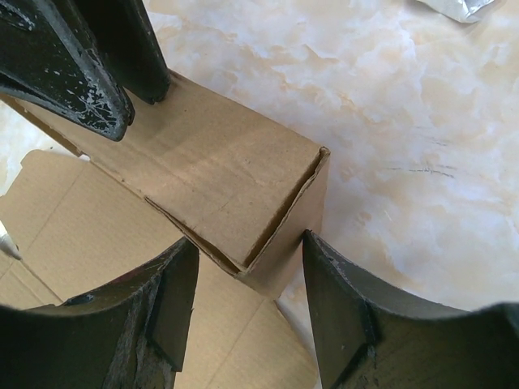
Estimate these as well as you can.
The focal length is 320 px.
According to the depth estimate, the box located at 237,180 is 0.111 meters from the camera.
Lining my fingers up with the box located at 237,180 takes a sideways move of 0.004 meters to the left.
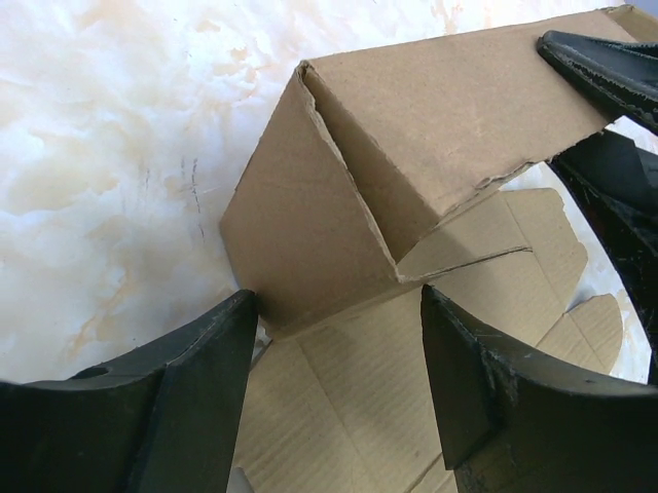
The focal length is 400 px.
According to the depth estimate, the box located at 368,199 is 0.093 meters from the camera.
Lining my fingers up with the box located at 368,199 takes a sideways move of 0.007 meters to the right.
